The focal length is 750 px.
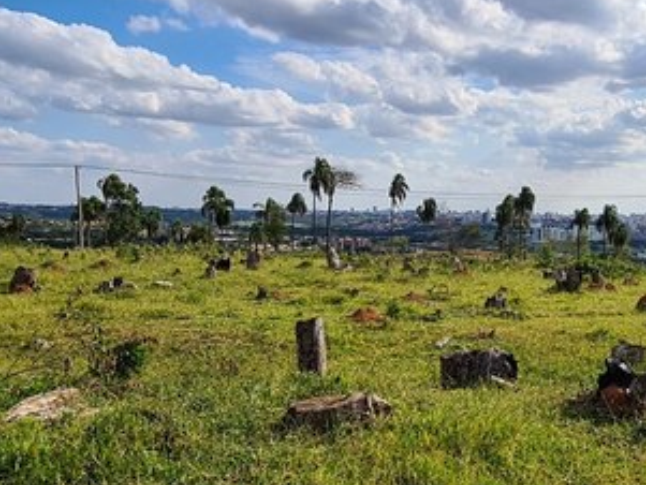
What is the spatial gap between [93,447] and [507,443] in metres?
4.39

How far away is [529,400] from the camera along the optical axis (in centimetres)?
1099

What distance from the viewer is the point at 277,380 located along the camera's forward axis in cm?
1167

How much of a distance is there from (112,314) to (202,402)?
10908 mm

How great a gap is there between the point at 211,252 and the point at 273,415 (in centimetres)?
4106

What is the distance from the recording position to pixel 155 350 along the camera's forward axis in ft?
48.3

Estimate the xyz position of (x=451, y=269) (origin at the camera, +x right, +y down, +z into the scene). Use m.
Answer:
(7.30, 1.54, 41.77)

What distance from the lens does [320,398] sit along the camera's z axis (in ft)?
31.8

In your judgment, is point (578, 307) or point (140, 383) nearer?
point (140, 383)

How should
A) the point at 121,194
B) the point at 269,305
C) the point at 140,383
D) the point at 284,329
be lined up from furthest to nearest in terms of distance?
the point at 121,194, the point at 269,305, the point at 284,329, the point at 140,383

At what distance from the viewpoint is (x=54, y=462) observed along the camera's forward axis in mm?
7417

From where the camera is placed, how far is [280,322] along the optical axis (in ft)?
63.7

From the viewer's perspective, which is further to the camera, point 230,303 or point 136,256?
point 136,256

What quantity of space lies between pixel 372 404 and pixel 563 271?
30208 mm

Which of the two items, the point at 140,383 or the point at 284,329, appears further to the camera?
the point at 284,329

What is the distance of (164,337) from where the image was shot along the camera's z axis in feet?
53.1

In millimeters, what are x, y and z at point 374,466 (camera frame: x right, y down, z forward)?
(544, 2310, 7707)

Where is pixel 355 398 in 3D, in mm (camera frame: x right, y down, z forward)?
(419, 1940, 9342)

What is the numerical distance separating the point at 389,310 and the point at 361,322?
231cm

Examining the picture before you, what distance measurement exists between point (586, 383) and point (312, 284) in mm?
19635

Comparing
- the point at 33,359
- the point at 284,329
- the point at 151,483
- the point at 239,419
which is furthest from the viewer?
the point at 284,329

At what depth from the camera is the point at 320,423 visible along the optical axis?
9019 millimetres

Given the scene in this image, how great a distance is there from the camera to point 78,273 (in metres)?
32.2
